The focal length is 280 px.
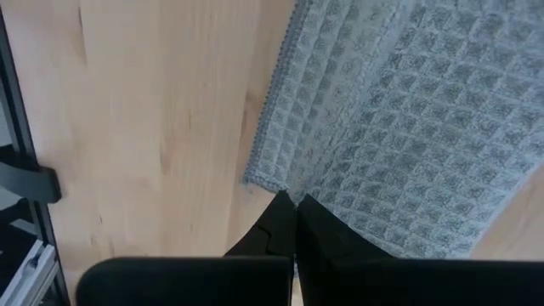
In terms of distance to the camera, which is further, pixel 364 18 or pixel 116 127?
pixel 116 127

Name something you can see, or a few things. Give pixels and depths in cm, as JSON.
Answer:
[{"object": "towel", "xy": [399, 144], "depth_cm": 10.7}]

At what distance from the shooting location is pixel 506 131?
0.314 feet

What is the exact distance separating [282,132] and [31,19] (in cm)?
14.4

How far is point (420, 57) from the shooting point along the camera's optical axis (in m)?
0.10

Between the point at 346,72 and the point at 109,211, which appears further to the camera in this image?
the point at 109,211

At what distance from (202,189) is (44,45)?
0.372 feet

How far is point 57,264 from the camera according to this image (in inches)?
8.84

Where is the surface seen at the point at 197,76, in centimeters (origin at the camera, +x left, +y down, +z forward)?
(3.4, -3.6, 12.6)

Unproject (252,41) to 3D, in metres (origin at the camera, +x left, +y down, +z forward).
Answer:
(0.008, -0.046, 0.113)

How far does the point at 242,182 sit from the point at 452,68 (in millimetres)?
101

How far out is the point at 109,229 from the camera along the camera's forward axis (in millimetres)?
191

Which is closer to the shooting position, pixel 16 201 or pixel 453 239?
pixel 453 239

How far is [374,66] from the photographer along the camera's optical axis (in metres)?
0.10

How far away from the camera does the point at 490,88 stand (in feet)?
0.30

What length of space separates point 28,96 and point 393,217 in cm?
21.2

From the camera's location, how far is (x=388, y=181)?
113 mm

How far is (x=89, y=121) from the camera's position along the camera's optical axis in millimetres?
157
